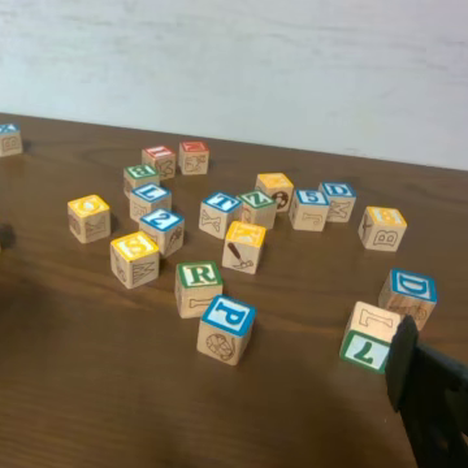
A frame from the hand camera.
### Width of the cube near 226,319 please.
3.2cm

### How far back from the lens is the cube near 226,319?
27.9cm

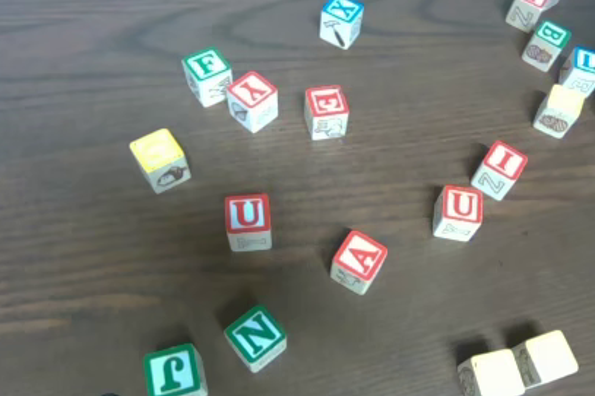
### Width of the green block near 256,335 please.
3.1cm

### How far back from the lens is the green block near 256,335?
30.0cm

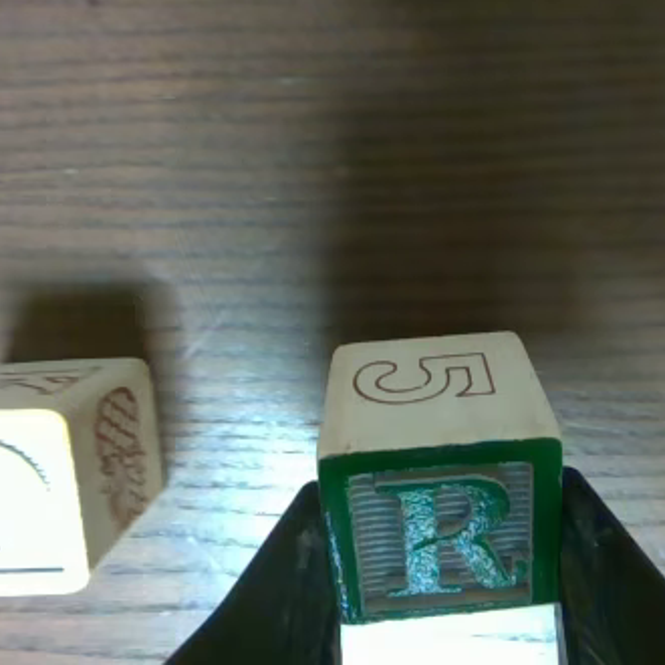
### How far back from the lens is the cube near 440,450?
7.5cm

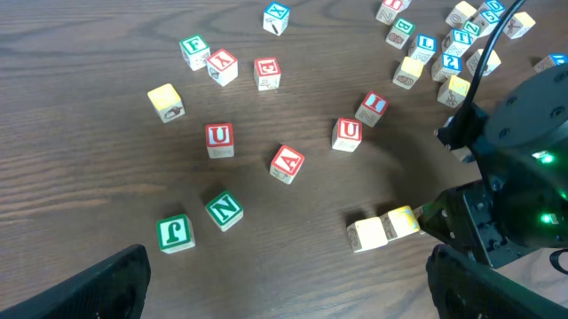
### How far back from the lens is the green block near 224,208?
29.7cm

